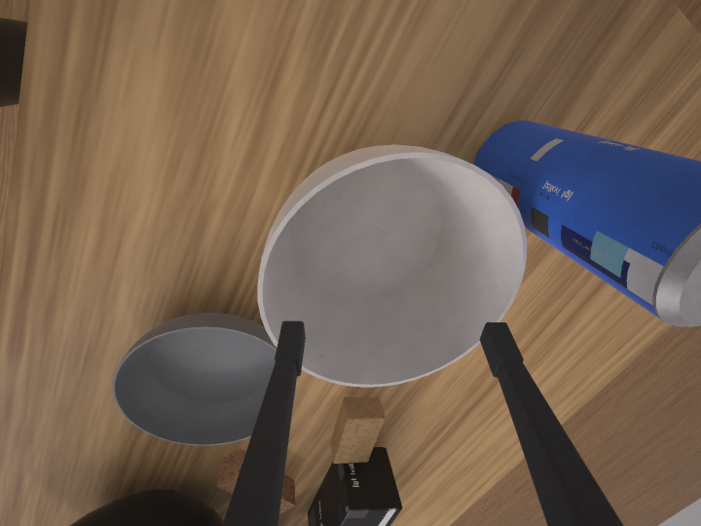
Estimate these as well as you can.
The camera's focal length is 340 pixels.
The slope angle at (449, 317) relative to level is 80°.
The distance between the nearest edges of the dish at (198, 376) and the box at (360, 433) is 61 mm.
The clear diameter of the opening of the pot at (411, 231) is 131 mm.
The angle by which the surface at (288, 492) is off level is 90°.
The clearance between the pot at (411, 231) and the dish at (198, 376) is 25 mm.
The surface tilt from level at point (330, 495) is 90°.
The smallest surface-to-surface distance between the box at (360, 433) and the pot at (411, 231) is 99 mm.
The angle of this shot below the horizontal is 58°.
